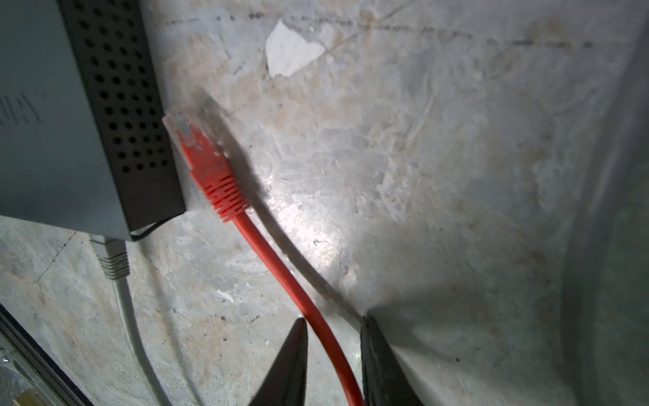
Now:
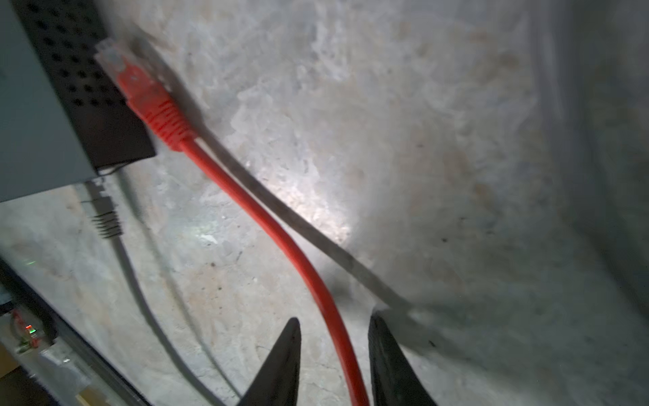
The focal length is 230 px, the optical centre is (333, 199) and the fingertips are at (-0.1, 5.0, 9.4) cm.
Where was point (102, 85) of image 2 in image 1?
[150, 148]
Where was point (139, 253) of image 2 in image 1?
[137, 285]
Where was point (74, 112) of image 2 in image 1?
[121, 179]
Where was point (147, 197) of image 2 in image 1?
[162, 241]
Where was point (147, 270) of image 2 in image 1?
[142, 303]
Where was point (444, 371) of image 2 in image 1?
out of view
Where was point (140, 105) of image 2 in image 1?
[200, 177]
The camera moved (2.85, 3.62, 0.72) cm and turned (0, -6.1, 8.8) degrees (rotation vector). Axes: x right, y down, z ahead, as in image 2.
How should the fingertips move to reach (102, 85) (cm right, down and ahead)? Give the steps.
Match in image 1: (150, 148)
Lens distortion: small
With the camera's turn undone = (150, 148) rotated by (0, 6.1, -8.8) degrees = (182, 176)
Disparity in y = 176 - 85 = 91 px
Pixels from centre = 176 - 199 = -23 px
Depth = (focal length * move down - pixels from centre * move ahead) / disparity = (230 * 3.62 - (-23) * 0.72) / 91 = (832.6 - (-16.56)) / 91 = 849.16 / 91 = 9.3 cm
Right of the camera ~ -9.5 cm
Down from the camera ~ -4.4 cm
From the fingertips = (right, down, depth) - fingertips = (-9.5, -4.4, 9.3) - (-0.1, 5.0, 9.4) = (-9.4, -9.4, -0.1) cm
Between the fingers? no
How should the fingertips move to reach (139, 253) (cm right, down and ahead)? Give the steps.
Match in image 1: (137, 285)
Lens distortion: small
With the camera's turn undone = (137, 285) rotated by (0, 6.1, -8.8) degrees = (190, 304)
Disparity in x = 190 - 139 = 51 px
Pixels from centre = 190 - 333 = -143 px
Depth = (focal length * move right - pixels from centre * move ahead) / disparity = (230 * 2.85 - (-143) * 0.72) / 51 = (655.5 - (-102.96)) / 51 = 758.46 / 51 = 14.9 cm
Right of the camera ~ -12.7 cm
Down from the camera ~ 3.3 cm
From the fingertips = (right, down, depth) - fingertips = (-12.7, 3.3, 14.9) - (-0.1, 5.0, 9.4) = (-12.6, -1.7, 5.5) cm
Between the fingers? no
